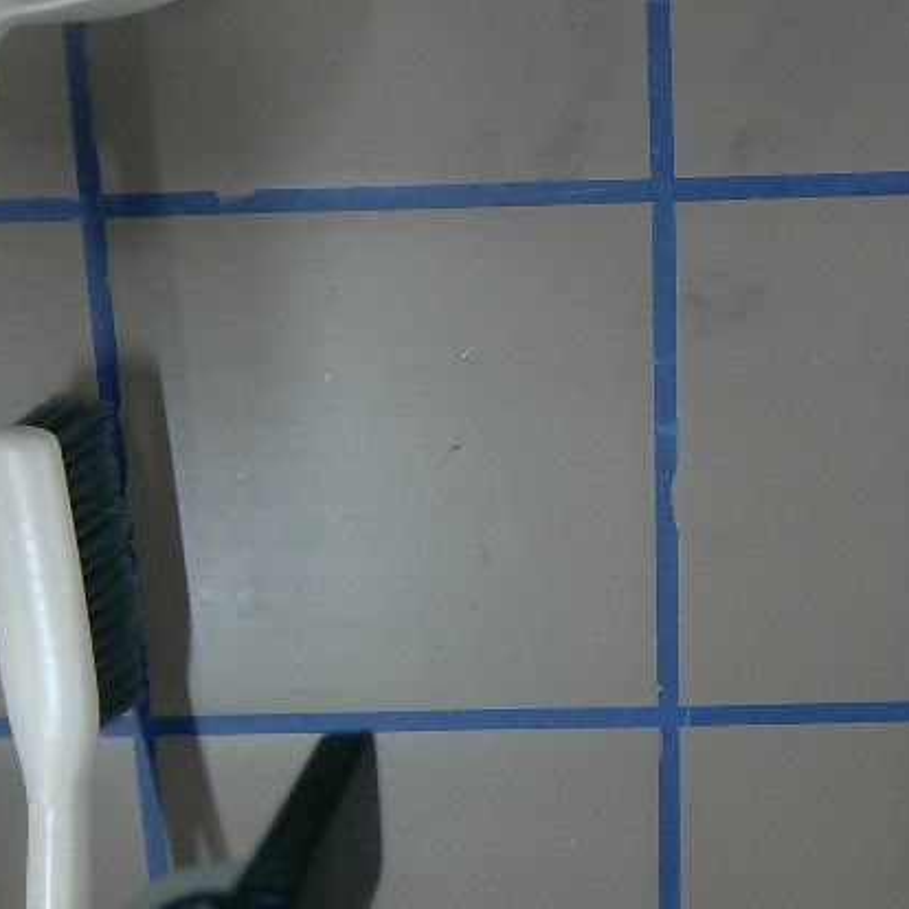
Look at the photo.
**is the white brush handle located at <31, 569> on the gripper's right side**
no

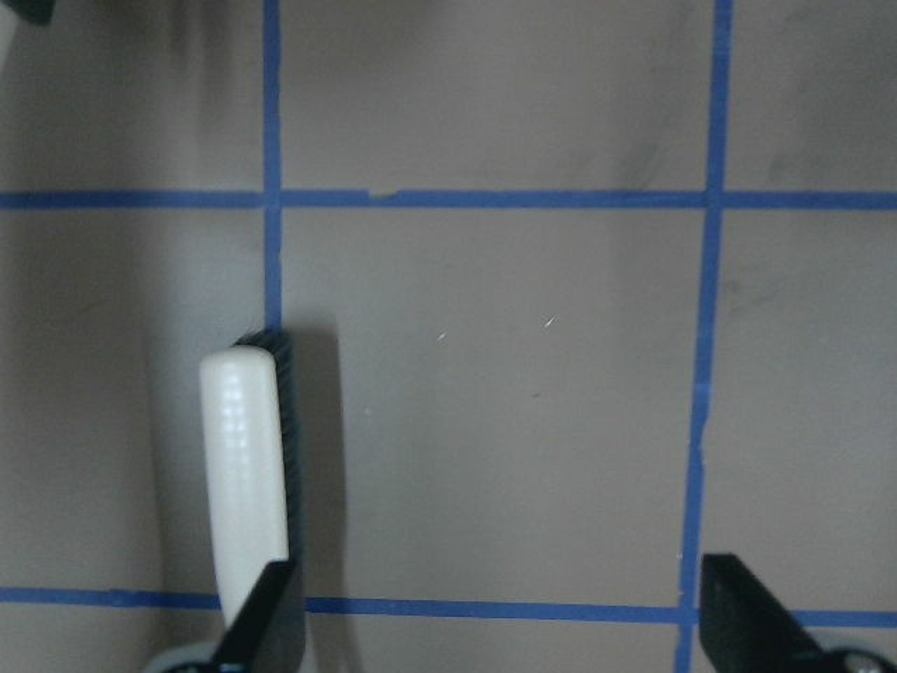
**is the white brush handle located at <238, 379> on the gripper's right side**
no

